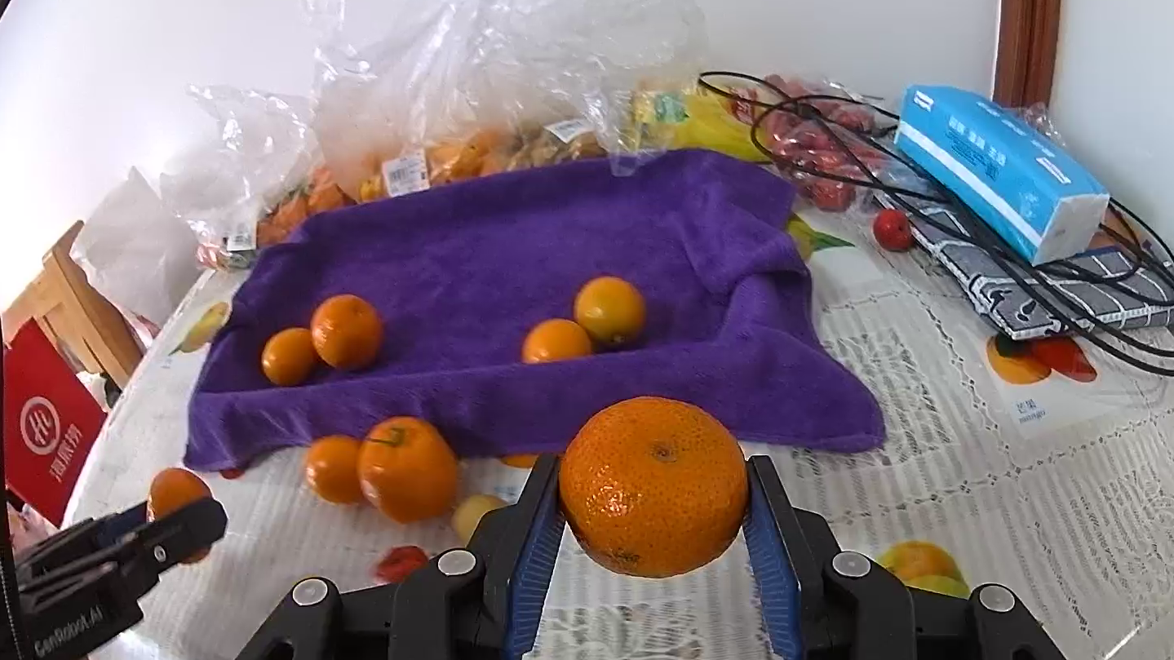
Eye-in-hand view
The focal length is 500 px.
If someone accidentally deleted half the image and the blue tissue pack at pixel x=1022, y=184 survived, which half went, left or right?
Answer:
left
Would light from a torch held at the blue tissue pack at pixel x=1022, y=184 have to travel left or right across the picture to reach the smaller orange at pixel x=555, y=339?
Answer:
left
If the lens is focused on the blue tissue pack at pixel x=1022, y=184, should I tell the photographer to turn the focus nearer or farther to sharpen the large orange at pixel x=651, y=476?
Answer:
nearer
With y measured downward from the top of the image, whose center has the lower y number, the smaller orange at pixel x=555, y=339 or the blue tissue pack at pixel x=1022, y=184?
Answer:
the blue tissue pack
